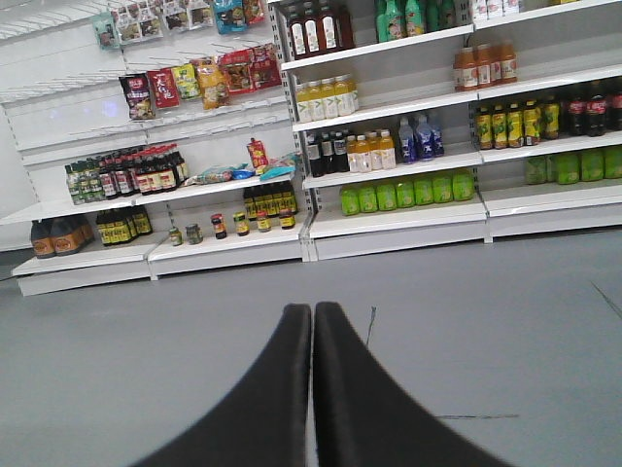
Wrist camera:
**From the camera, how far is the shelves @ (389, 219)?**
Around 243 centimeters

**Estimate how far from the lens point (113, 69) is.**
Around 272 centimeters

**Guess how far point (238, 53) is from the lens.**
Around 255 centimeters

**Of the two, point (509, 431) and point (316, 284), which one is farther back?**
Point (316, 284)

**Distance of point (132, 181) from the lens?**
Around 269 centimeters

**From where this photo was taken, how far away is point (118, 24)?**
Around 261 centimeters

